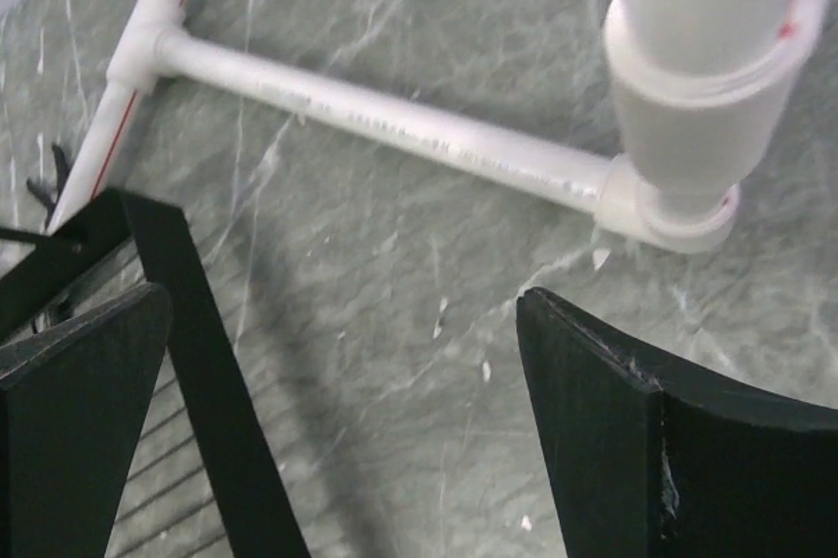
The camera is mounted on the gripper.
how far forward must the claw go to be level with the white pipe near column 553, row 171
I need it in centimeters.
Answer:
approximately 10.5 cm
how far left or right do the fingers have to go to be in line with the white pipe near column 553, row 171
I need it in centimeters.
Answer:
8.7 cm to the right
